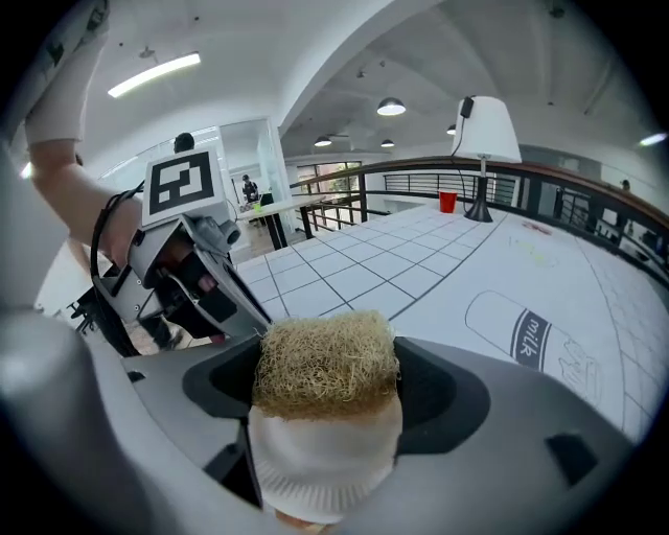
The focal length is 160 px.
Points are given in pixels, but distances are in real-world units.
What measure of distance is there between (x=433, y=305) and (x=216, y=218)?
0.783ft

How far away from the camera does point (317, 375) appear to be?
6.4 cm

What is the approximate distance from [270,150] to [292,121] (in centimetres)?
71.2

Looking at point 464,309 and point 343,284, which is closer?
point 464,309

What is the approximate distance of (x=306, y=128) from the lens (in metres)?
3.476

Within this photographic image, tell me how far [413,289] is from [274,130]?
344.2 cm

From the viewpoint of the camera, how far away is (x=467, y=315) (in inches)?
5.37

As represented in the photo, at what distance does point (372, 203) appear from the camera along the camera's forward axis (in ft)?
13.814

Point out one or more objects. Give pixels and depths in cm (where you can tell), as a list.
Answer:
- scrubber (325, 362): 6.8 cm
- red cup (447, 200): 43.5 cm
- lamp (487, 137)

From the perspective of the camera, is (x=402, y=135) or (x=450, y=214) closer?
(x=450, y=214)

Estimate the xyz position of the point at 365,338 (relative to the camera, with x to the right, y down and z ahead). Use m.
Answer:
(0.018, 0.038, 0.077)

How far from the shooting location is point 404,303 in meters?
0.172

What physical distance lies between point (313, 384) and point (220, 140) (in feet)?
11.321

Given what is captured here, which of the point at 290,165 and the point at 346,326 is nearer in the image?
the point at 346,326

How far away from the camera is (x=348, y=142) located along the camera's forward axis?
409.4 cm

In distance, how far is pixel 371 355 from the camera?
0.069 m

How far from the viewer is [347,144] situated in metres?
4.127

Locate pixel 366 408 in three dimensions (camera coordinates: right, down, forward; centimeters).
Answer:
(1.8, 7.2, 6.3)
